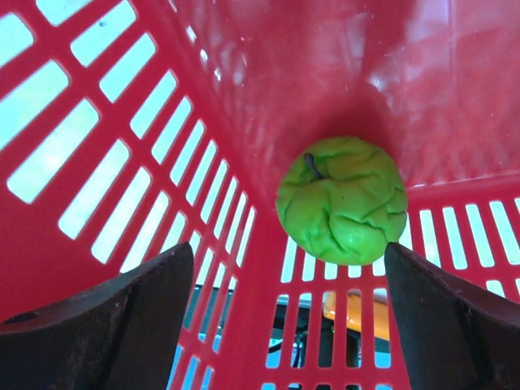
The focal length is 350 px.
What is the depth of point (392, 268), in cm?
13.7
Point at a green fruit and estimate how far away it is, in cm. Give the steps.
Location: (343, 199)
Endpoints: (301, 247), (388, 155)
Size in the image = √((388 - 301)² + (247 - 155)²) = 127 px
True size ≈ 6.5 cm
Depth = focal length · true size / size in the image = 350 · 6.5 / 127 = 17.9 cm
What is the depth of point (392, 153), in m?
0.208
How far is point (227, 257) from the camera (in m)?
0.198
